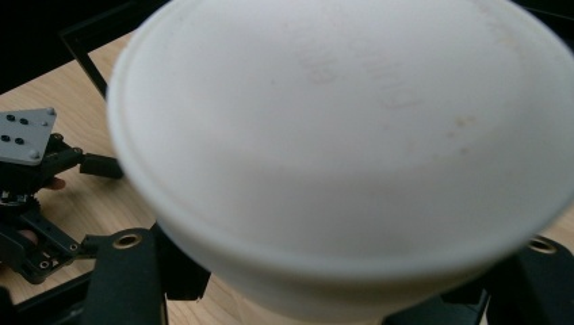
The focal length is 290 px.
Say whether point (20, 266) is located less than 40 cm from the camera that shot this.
yes
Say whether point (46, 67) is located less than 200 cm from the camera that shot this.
yes
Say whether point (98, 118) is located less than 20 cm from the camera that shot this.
no
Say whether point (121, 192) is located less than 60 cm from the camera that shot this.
yes
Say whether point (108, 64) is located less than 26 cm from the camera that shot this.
no
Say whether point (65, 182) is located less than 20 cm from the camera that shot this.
no
